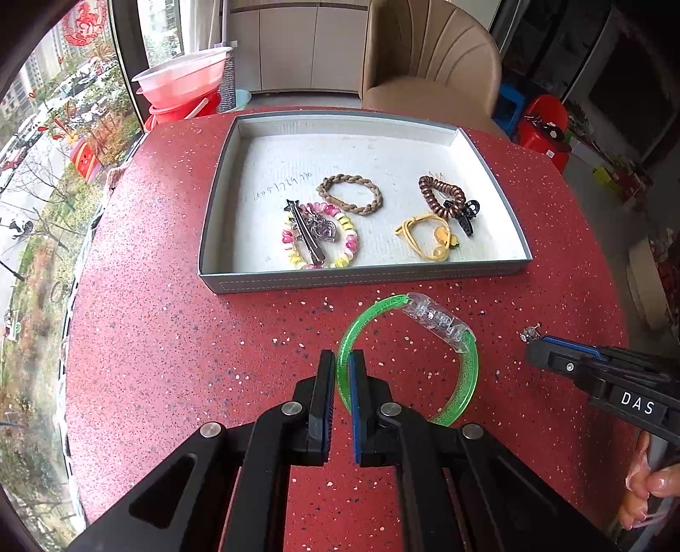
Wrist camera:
Query: Would you say pixel column 398, row 248 lies more than 400mm from where the camera is?
1: No
2: Yes
Result: 1
Query: In this picture, how far from the camera is pixel column 223, row 159?
1: 428mm
2: 149mm
3: 212mm
4: 301mm
Result: 3
Query: How far away from the viewer does pixel column 550, row 222 sit?
1: 173mm
2: 289mm
3: 483mm
Result: 2
